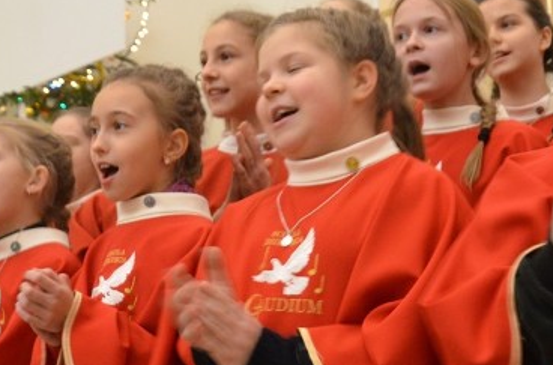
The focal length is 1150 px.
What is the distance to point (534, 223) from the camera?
6.26 feet

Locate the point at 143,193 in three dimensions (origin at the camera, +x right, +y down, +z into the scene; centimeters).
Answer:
(-34, 3, 301)

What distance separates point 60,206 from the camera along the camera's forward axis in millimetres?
3502

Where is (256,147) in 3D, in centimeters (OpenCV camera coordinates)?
(-5, -9, 297)

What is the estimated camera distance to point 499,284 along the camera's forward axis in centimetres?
185

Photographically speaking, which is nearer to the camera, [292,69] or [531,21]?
[292,69]

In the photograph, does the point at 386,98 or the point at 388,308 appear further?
the point at 386,98

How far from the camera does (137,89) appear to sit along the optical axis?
119 inches

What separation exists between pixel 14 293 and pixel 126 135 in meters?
0.58

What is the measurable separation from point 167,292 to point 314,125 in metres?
0.50

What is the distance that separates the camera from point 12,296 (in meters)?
3.20

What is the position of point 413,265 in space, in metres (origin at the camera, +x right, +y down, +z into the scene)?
(0.25, 0.15, 2.11)

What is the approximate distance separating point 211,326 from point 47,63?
629 cm

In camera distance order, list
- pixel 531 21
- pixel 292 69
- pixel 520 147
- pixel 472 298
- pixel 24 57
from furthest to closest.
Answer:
pixel 24 57 → pixel 531 21 → pixel 520 147 → pixel 292 69 → pixel 472 298

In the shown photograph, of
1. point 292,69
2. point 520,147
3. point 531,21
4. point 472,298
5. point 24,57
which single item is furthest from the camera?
point 24,57

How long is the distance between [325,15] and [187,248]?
66 cm

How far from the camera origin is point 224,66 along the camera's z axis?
3.50 m

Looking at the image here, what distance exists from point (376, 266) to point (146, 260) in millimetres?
832

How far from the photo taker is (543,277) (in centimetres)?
174

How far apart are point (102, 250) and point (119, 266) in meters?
0.14

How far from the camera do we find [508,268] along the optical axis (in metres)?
1.86

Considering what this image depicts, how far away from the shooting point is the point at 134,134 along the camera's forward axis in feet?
9.79
